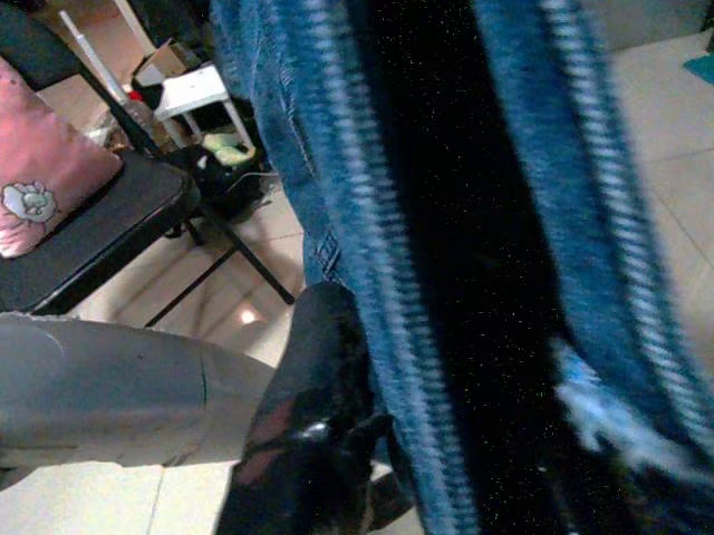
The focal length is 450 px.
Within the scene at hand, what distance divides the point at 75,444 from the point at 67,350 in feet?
0.179

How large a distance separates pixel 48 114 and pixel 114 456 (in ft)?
2.873

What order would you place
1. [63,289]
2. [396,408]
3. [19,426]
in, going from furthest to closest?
[63,289]
[19,426]
[396,408]

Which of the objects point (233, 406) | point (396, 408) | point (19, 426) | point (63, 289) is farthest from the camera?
point (63, 289)

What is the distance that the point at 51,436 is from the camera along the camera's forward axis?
247mm

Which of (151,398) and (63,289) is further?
(63,289)

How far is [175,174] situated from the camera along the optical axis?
941 millimetres

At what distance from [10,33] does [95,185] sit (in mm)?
304

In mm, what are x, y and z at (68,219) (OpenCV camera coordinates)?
(-608, -90, 937)

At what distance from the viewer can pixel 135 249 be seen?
85.6 cm

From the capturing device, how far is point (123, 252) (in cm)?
84.2

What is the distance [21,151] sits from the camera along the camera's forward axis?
837 millimetres

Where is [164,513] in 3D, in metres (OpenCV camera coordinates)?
(-0.403, 0.529, 0.930)

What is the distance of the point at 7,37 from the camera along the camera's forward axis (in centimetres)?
83.8

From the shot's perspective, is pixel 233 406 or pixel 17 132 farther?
pixel 17 132

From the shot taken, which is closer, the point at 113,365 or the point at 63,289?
the point at 113,365

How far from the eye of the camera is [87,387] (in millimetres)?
264

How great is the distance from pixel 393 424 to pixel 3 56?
1.100 metres

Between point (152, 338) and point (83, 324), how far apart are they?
0.049 m

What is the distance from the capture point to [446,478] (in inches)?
2.35

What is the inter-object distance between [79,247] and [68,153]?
0.206 metres

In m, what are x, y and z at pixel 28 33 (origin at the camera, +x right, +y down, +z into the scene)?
(-0.632, -0.440, 0.858)

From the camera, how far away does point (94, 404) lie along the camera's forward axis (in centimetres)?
26.3
